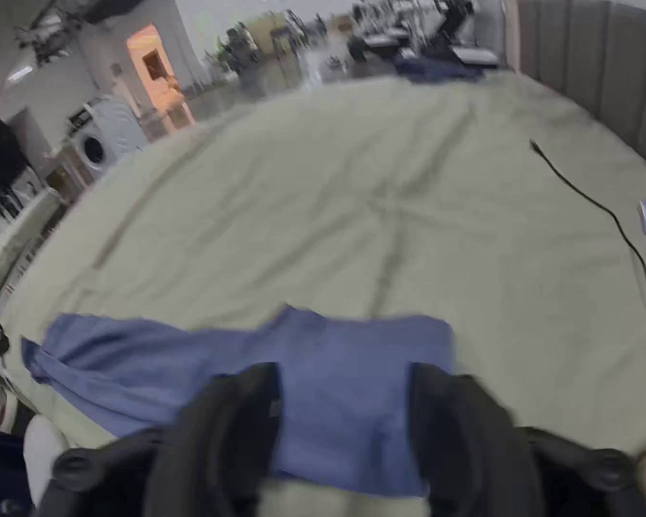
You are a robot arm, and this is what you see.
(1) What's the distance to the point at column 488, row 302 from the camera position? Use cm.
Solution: 24.0 centimeters.
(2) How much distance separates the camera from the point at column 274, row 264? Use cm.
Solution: Depth: 34.2 centimeters.
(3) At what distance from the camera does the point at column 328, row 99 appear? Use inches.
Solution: Roughly 31.0 inches.
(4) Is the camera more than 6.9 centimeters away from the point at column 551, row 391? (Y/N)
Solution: Y.
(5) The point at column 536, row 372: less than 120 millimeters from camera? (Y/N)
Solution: N.
